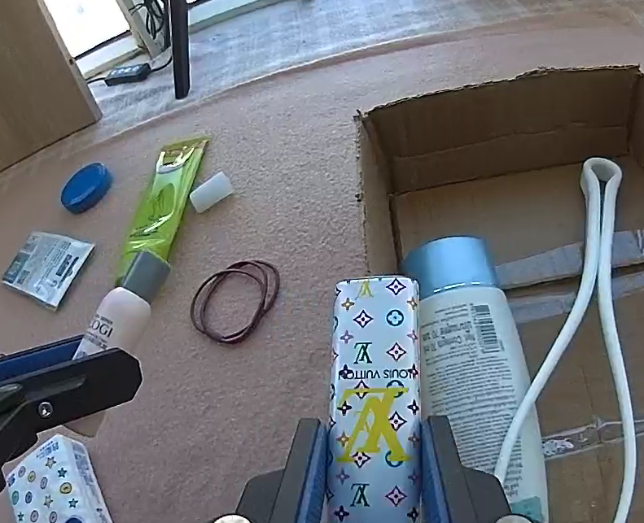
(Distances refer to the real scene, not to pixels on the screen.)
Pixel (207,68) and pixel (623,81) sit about 39.4cm from each other.
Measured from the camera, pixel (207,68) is 48.4cm away.
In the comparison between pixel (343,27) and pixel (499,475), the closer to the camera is pixel (499,475).
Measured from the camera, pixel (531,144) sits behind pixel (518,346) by 6.9cm.
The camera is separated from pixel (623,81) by 22.4cm.
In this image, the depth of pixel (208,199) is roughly 33.6cm.
